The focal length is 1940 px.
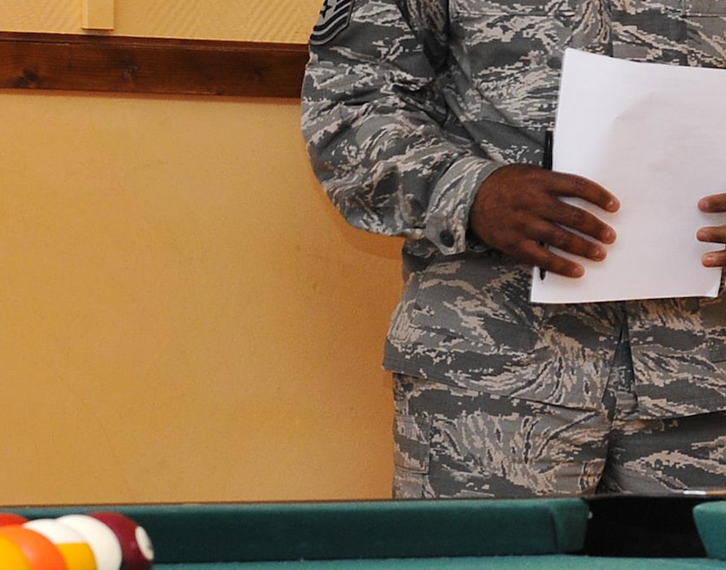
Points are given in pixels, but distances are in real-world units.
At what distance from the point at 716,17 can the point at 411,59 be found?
1.31 ft

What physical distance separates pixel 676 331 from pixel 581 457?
0.66 feet

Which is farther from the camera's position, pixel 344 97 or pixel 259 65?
pixel 259 65

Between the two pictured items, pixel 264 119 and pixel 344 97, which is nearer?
pixel 344 97

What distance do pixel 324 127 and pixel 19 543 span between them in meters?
1.36

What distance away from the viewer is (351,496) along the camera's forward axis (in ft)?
10.5

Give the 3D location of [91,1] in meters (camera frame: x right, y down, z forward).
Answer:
(-0.41, -0.43, 2.94)

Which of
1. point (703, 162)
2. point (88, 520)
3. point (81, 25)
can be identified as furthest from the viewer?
point (81, 25)

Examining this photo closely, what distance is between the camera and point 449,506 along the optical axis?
164 centimetres

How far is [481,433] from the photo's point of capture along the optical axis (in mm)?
2470

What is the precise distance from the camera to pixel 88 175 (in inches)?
118

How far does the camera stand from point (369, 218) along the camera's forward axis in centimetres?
250

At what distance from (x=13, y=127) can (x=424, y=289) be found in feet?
2.58

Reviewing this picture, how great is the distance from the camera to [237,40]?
3017mm

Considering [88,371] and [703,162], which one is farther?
[88,371]

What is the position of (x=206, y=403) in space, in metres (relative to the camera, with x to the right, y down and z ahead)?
(-0.24, 0.18, 3.04)

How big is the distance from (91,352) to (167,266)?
17 cm

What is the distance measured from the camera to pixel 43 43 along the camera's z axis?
2944 mm

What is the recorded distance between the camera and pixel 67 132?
298cm

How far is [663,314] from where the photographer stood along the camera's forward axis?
8.09 feet

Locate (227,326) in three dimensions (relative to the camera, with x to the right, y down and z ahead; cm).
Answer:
(-21, 6, 305)

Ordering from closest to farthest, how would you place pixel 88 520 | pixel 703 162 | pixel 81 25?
pixel 88 520, pixel 703 162, pixel 81 25

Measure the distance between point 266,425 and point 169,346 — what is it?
20 cm
